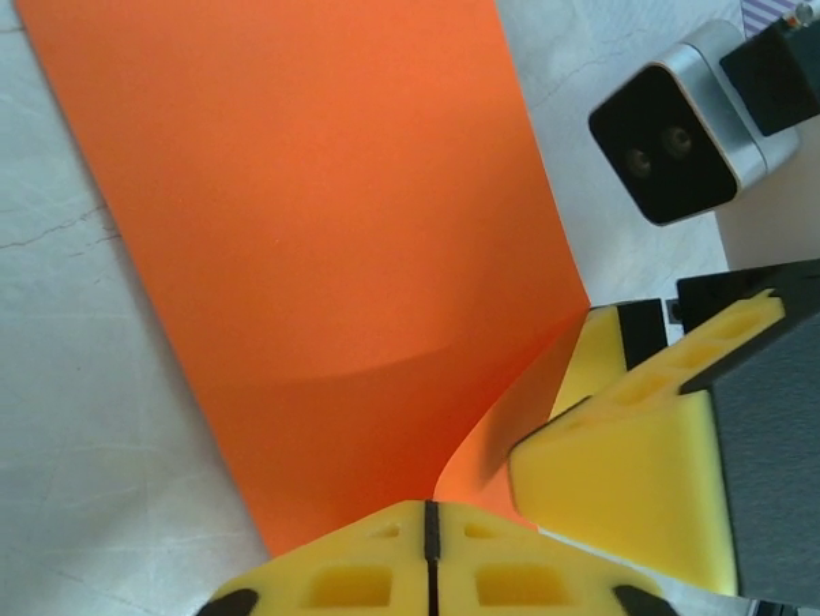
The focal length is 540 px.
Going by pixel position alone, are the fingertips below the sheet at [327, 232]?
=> yes
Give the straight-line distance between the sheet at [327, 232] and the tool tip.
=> roughly 7 centimetres
